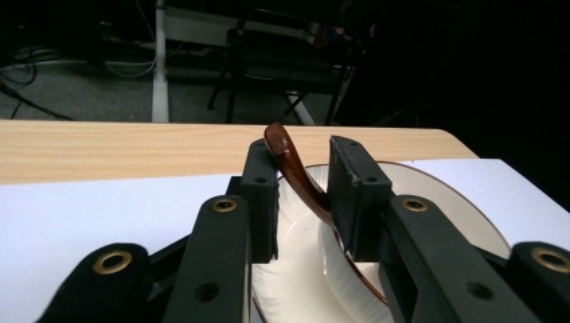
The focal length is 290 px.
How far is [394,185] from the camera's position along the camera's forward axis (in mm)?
208

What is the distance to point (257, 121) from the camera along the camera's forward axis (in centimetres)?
151.3

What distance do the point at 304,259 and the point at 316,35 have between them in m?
1.544

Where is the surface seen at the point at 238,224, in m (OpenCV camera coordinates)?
(-0.010, 0.014, 0.065)

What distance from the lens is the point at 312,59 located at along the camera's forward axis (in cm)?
118.0

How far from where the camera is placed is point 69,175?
24.0 centimetres

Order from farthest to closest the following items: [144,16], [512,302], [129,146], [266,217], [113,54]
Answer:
1. [113,54]
2. [144,16]
3. [129,146]
4. [266,217]
5. [512,302]

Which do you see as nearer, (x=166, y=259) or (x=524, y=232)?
(x=166, y=259)

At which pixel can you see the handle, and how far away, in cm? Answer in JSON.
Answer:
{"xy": [289, 160], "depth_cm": 9.3}

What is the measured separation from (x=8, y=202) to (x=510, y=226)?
1.463 feet

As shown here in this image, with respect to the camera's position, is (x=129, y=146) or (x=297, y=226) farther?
(x=129, y=146)

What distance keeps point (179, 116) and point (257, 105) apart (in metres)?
0.441

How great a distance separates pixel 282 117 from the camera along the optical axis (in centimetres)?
161.3

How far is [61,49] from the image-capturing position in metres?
1.439

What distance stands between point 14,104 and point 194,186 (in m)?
1.453

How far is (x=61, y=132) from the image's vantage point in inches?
10.77

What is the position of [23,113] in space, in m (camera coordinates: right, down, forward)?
(-1.057, -0.194, 1.169)

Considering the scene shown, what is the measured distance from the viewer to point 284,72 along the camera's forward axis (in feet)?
3.432
